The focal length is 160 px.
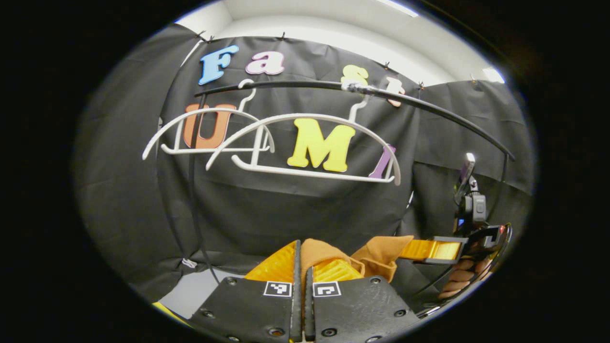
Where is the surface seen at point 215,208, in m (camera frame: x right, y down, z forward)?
(-0.520, 0.237, 0.766)

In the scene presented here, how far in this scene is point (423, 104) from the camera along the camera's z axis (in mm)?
160

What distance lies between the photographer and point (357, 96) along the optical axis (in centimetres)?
74.1

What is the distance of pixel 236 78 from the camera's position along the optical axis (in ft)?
2.188

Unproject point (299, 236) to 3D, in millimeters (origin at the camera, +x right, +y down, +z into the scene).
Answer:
(-35, 451, 876)

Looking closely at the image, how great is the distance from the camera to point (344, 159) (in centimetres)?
80.4

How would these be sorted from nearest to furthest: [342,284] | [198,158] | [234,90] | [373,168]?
[342,284], [234,90], [198,158], [373,168]

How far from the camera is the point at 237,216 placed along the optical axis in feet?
2.604

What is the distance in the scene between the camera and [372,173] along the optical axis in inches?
32.55

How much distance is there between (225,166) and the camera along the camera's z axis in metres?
0.721

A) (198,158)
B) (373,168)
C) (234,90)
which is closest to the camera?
(234,90)

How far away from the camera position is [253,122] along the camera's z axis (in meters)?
0.726

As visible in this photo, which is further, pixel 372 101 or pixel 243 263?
pixel 243 263

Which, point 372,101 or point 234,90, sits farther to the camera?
point 372,101

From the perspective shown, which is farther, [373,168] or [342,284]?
[373,168]

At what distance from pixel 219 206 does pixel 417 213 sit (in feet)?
3.896

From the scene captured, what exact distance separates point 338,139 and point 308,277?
2.526 ft

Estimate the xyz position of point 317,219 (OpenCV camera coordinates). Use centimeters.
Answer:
(7.3, 31.6, 85.7)

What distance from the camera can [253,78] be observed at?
685 mm

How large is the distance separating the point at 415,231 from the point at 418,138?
0.665 metres

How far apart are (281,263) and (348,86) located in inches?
10.09

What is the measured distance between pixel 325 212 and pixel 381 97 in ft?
2.521

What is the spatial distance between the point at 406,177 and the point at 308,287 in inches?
38.54
